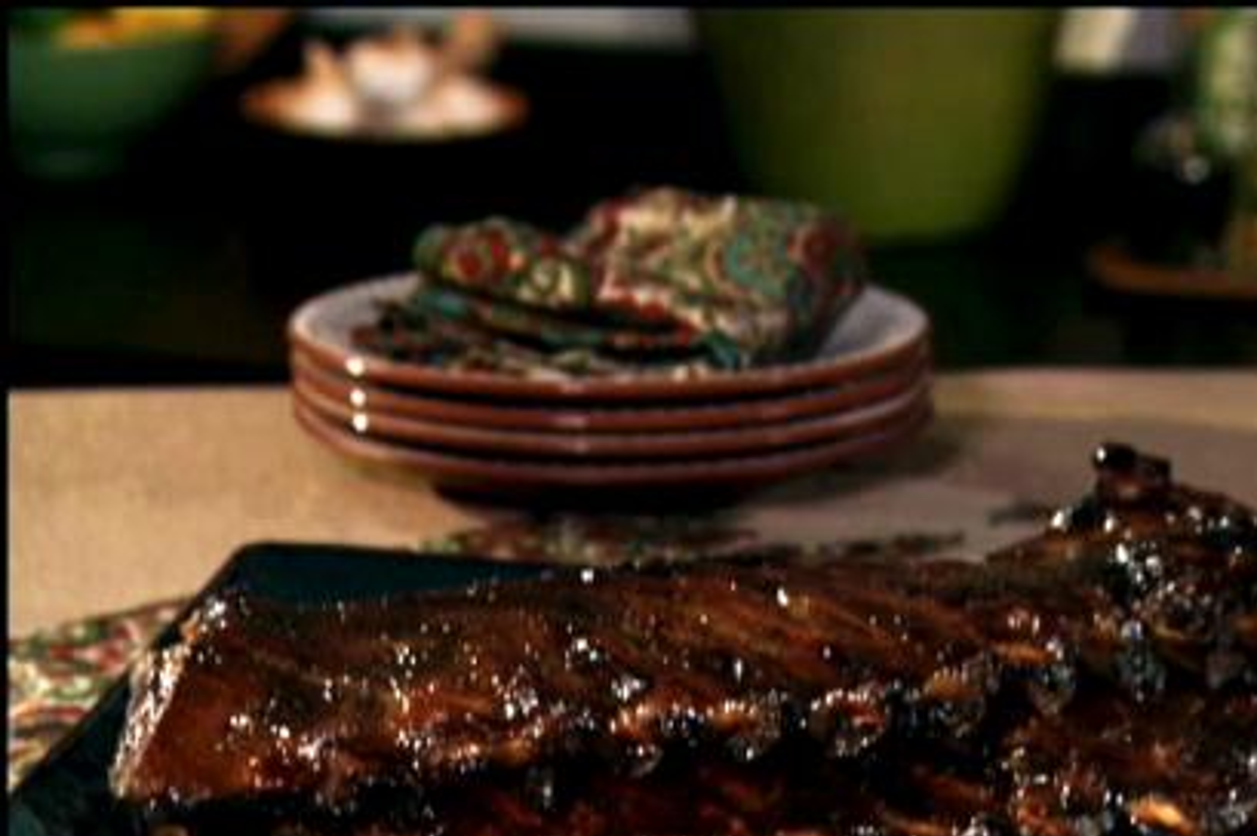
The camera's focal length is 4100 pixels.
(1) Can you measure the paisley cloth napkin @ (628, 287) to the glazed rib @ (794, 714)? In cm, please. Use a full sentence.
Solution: As the crow flies, the paisley cloth napkin @ (628, 287) to the glazed rib @ (794, 714) is 50.1 centimetres.
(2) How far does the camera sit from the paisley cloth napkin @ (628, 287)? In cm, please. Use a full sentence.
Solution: Looking through the camera, the paisley cloth napkin @ (628, 287) is about 160.9 centimetres away.
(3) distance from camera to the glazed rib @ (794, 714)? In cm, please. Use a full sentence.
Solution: Looking through the camera, the glazed rib @ (794, 714) is about 113.4 centimetres away.
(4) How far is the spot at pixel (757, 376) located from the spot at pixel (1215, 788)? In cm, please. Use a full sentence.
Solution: A string stretched from the spot at pixel (757, 376) to the spot at pixel (1215, 788) would measure 45.0 centimetres.
